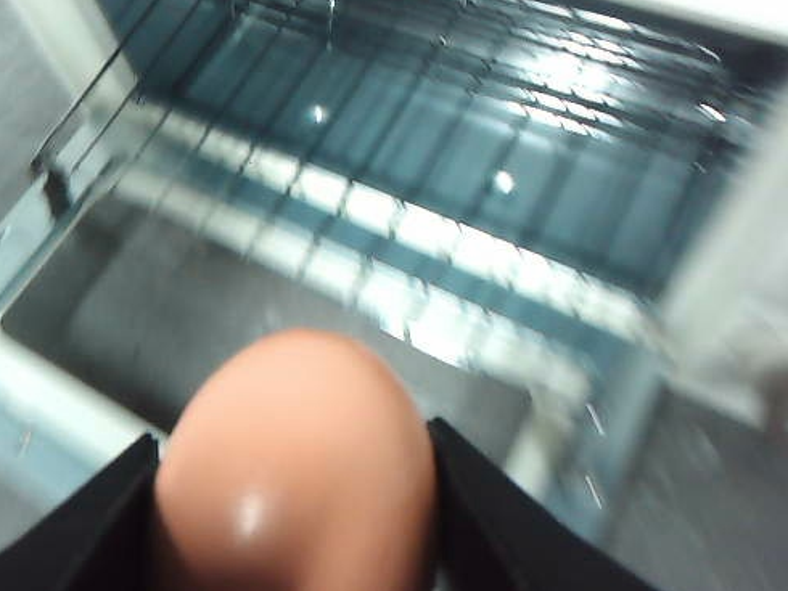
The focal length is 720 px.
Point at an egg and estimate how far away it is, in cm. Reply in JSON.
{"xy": [295, 485], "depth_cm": 9.1}
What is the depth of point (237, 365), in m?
0.107
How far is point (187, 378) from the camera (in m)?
0.344
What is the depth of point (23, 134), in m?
0.436
